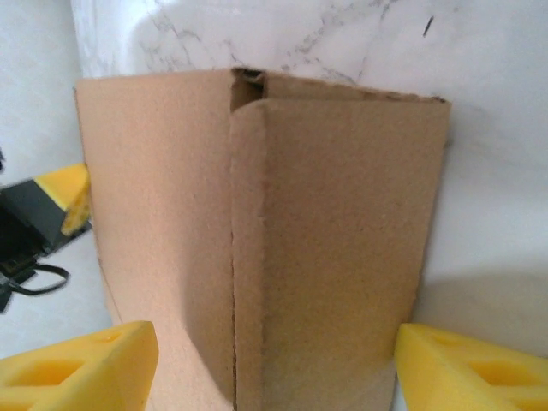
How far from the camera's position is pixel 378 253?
7.6 cm

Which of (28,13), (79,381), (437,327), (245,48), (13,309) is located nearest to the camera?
(79,381)

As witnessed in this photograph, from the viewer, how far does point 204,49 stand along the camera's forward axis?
181 mm

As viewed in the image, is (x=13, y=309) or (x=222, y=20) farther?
(x=13, y=309)

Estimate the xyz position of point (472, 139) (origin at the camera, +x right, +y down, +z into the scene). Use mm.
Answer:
(45, -16, 76)

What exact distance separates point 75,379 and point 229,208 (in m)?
0.04

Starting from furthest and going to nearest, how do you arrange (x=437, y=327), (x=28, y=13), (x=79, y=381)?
(x=28, y=13) > (x=437, y=327) > (x=79, y=381)

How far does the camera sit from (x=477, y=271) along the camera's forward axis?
8.0 centimetres

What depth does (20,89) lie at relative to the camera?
0.59 m

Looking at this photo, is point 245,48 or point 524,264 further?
point 245,48

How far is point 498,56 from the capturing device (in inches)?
2.73

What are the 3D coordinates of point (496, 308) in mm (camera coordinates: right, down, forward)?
(52, 23, 78)

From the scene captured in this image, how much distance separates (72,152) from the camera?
64.2cm

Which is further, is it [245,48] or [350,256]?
[245,48]

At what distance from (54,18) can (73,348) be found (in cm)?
73.4

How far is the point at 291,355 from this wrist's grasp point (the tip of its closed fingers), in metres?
0.02

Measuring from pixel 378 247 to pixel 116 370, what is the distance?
0.06 metres

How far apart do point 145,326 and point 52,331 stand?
2.460 ft

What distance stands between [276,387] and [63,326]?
77.7 cm

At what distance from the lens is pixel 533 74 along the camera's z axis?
2.56 inches

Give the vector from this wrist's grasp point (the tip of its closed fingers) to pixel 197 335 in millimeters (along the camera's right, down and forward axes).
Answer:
(-22, 0, 1)

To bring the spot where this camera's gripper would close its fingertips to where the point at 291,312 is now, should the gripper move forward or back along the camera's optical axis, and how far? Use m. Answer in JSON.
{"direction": "back", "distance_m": 0.027}

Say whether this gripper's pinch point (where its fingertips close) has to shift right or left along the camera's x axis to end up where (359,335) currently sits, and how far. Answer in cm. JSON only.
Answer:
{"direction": "right", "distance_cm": 2.0}

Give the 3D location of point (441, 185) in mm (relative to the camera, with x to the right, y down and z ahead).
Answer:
(42, -6, 84)

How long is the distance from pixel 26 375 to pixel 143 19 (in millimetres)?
271

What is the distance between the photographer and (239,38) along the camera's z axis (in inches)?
5.93

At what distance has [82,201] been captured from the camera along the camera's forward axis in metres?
0.29
